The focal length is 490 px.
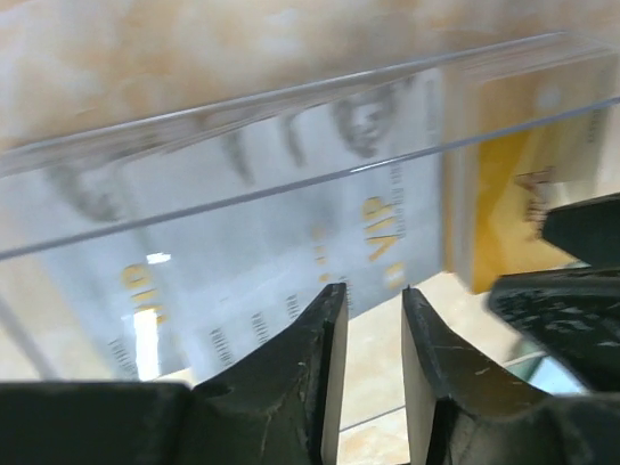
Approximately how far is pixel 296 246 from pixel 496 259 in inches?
3.03

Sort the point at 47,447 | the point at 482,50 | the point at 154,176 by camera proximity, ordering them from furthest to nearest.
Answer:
1. the point at 482,50
2. the point at 154,176
3. the point at 47,447

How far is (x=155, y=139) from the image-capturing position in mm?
146

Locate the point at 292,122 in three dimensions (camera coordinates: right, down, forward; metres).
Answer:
(-0.005, -0.032, 0.145)

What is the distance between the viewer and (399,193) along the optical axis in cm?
17.2

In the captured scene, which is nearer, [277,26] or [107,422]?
[107,422]

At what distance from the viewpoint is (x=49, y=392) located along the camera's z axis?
36 mm

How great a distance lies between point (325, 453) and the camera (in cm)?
11.1

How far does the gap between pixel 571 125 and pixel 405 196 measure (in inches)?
2.44

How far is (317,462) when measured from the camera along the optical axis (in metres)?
0.096

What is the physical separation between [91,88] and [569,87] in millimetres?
146

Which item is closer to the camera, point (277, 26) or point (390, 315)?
point (277, 26)

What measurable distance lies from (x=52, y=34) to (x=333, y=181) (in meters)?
0.086

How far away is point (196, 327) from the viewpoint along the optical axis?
0.549 ft

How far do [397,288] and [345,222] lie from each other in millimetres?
42

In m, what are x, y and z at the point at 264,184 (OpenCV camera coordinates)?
(-0.013, -0.015, 0.152)

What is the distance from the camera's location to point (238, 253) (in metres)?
0.163

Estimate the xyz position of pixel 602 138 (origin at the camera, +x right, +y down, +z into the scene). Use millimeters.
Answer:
(105, -34, 166)

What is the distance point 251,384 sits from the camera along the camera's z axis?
0.257 feet

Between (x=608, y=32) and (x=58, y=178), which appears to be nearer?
(x=58, y=178)

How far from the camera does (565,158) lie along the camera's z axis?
166 mm

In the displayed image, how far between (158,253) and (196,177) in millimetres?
26

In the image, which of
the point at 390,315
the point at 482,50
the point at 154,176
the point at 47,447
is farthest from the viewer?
the point at 390,315
